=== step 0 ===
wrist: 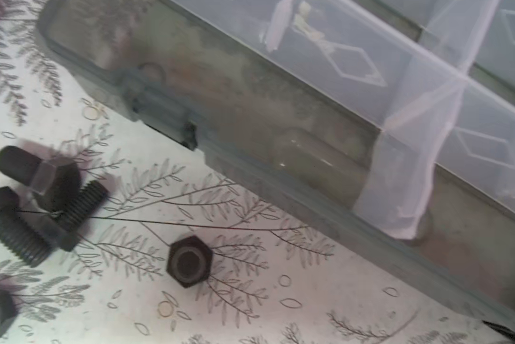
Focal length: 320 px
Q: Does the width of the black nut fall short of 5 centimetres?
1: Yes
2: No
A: 1
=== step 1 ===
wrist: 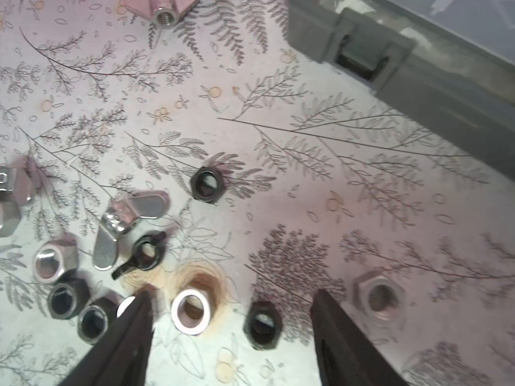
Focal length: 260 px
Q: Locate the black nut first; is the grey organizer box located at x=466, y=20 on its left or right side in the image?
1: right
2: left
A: 1
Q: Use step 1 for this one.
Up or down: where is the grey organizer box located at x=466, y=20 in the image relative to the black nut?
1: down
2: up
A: 2
